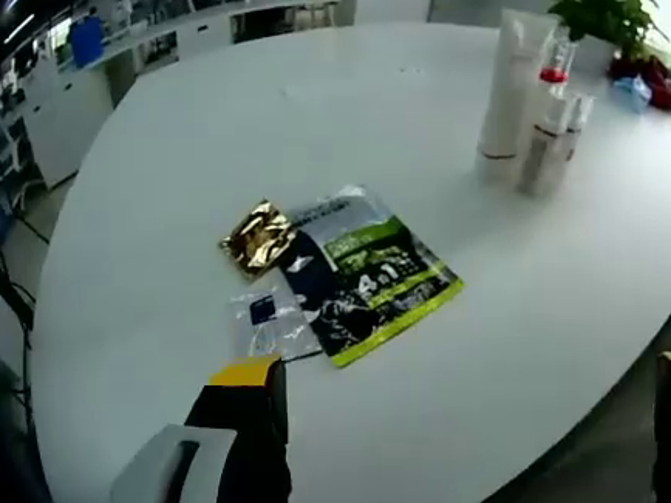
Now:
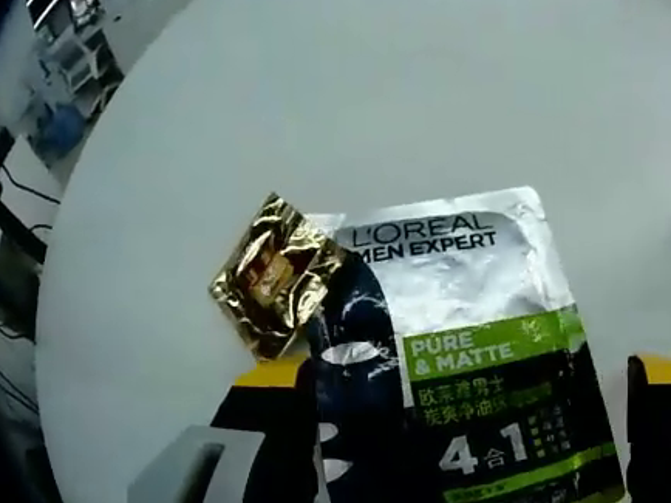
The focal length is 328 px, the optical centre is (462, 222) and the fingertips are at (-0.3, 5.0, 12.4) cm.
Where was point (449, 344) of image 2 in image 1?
[345, 241]
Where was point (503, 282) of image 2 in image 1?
[361, 215]
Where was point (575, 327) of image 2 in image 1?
[397, 222]
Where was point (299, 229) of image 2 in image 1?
[276, 218]
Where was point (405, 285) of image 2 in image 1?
[320, 228]
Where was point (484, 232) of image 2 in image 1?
[349, 201]
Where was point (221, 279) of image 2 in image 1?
[227, 239]
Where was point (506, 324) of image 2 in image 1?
[366, 228]
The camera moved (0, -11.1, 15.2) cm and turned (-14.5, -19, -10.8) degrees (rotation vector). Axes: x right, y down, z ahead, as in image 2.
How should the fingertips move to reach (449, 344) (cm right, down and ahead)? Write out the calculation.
Match in image 1: (345, 241)
Lens distortion: small
Without the rotation = (345, 241) rotated by (14.5, 19, 10.8) degrees = (463, 147)
Parallax in y = 147 - 344 = -197 px
Pixels from centre = 147 - 222 = -75 px
Depth = (focal length * move down - pixels from centre * move ahead) / parallax = (328 * (-11.1) - (-75) * 15.2) / (-197) = (-3640.8 - (-1140)) / (-197) = -2500.8 / (-197) = 12.7 cm
Right of the camera ≈ -0.5 cm
Down from the camera ≈ 5.0 cm
Offset = (right, down, depth) - fingertips = (-0.5, 5.0, 12.7) - (-0.3, 5.0, 12.4) = (-0.2, 0.0, 0.3) cm
Is that point where the fingertips would close? yes
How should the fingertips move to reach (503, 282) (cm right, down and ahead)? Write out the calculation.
Match in image 1: (361, 215)
Lens distortion: small
Without the rotation = (361, 215) rotated by (14.5, 19, 10.8) degrees = (482, 123)
Parallax in y = 123 - 282 = -159 px
Pixels from centre = 123 - 222 = -99 px
Depth = (focal length * move down - pixels from centre * move ahead) / parallax = (328 * (-11.1) - (-99) * 15.2) / (-159) = (-3640.8 - (-1504.8)) / (-159) = -2136 / (-159) = 13.4 cm
Right of the camera = (x - centre x) * depth / focal length = (503 - 462) * 13.4 / 328 = 1.7 cm
Down from the camera = (y - centre y) * depth / focal length = (282 - 222) * 13.4 / 328 = 2.5 cm
Offset = (right, down, depth) - fingertips = (1.7, 2.5, 13.4) - (-0.3, 5.0, 12.4) = (2.0, -2.5, 1.0) cm
Is that point where the fingertips would close? no
